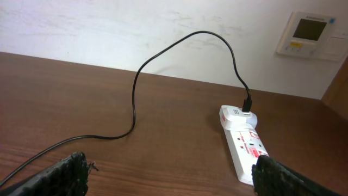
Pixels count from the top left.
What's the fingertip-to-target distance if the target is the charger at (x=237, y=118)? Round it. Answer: Around 29 centimeters to the charger at (x=237, y=118).
